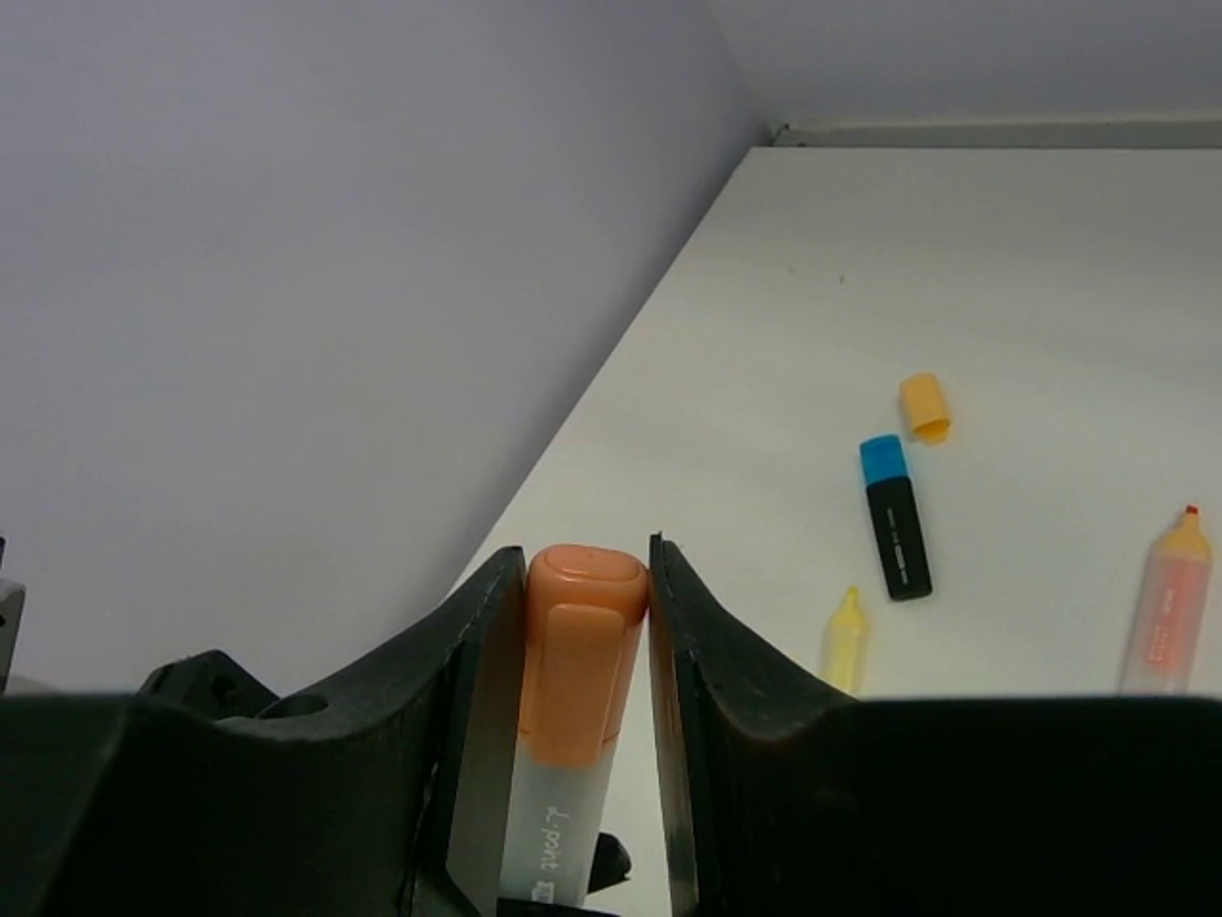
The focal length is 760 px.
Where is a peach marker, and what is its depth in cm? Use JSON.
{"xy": [587, 593], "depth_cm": 13.6}
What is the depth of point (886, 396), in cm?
50.3
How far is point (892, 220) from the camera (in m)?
0.580
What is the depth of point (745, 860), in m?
0.055
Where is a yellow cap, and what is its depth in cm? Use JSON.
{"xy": [923, 400], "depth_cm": 46.9}
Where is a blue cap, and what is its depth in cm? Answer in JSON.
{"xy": [884, 463], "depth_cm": 46.3}
